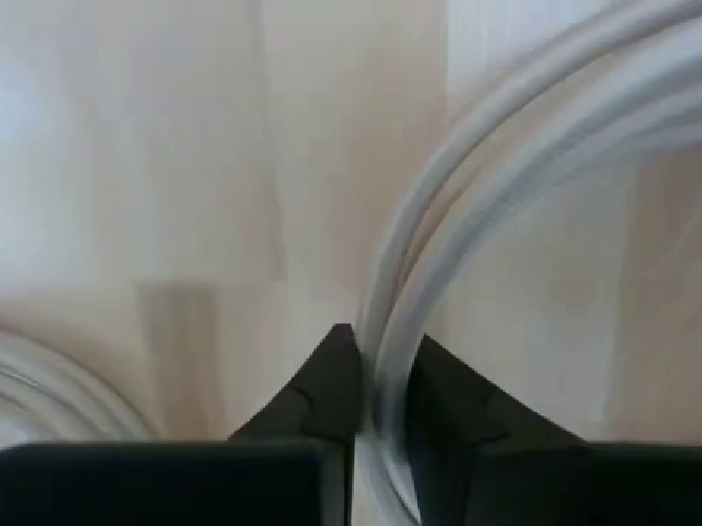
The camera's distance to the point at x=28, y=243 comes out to 0.140 m.
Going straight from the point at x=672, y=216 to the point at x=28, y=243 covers 0.179 m.
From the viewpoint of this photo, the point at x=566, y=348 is 0.132 m away.
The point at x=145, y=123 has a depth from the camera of 0.126 m.
